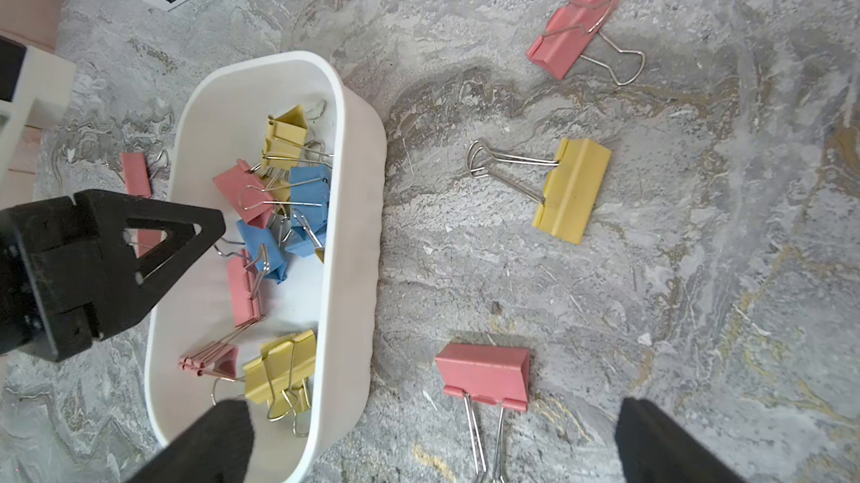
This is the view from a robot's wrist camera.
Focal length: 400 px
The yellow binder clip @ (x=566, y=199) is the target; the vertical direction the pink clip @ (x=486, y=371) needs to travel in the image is up.
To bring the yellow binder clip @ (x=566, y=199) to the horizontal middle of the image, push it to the left.
